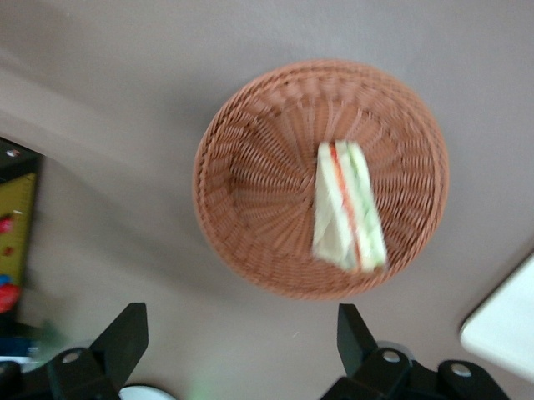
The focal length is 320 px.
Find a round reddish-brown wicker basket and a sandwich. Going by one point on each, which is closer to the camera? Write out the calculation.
Round reddish-brown wicker basket: at (250, 183), depth ≈ 42.1 cm
Sandwich: at (349, 207), depth ≈ 34.2 cm
Compare the depths: 34.2 < 42.1
Closer: sandwich
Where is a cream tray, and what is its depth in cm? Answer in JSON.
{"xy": [505, 325], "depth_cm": 48.7}
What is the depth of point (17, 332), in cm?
56.2
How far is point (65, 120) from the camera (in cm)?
42.1
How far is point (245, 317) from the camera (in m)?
0.525
